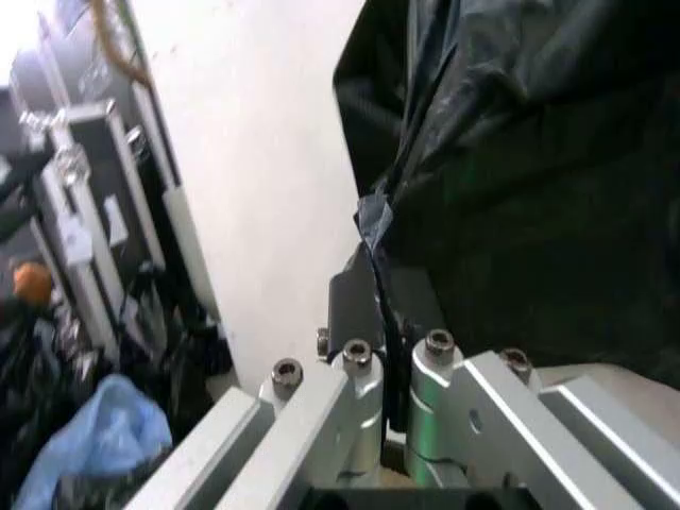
Q: The surface at (x=275, y=158) vs the surface at (x=258, y=273): is the first one nearer the camera? Answer in JSON.
A: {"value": true}
Q: How far is the surface at (x=372, y=126) from me, looking through this camera, in inches? Answer in JSON.
A: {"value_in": 14.1}
Q: I'd like the distance from the camera to the surface at (x=360, y=114). Report lengths in inches. Answer in JSON.
A: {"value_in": 14.1}
Q: What distance separates the surface at (x=360, y=114) from the surface at (x=315, y=102), in inches? Answer in JSON.
A: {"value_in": 3.9}
Q: Estimate depth: the surface at (x=289, y=172). Report lengths in inches. Answer in JSON.
A: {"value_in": 19.4}
Q: Estimate the camera's range to the surface at (x=185, y=50). Report lengths in inches. Answer in JSON.
A: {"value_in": 19.6}
